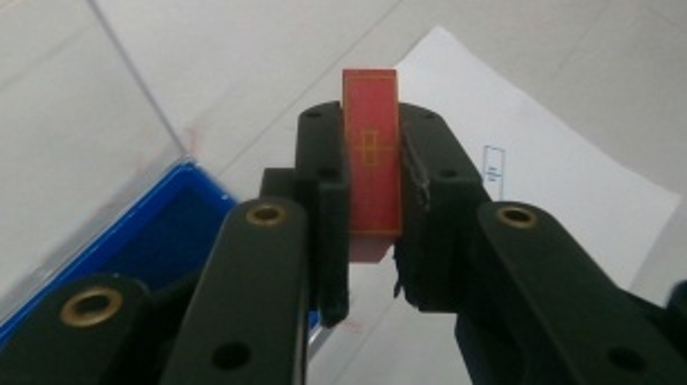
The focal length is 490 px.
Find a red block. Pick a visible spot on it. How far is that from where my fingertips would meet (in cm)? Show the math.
Where the fingertips would meet: at (352, 169), depth ≈ 10.8 cm
Red block: at (372, 126), depth ≈ 10.5 cm
Ahead = object depth − fingertip depth = 10.5 − 10.8 = -0.3 cm
Right of the fingertips ≈ 0.4 cm
Down from the fingertips ≈ -0.9 cm
Distance = √(ahead² + right² + down²) = √((-0.3)² + 0.4² + (-0.9)²) = 1.0 cm
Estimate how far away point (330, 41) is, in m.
0.250
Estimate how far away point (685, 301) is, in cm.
6.4
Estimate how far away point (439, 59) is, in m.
0.250
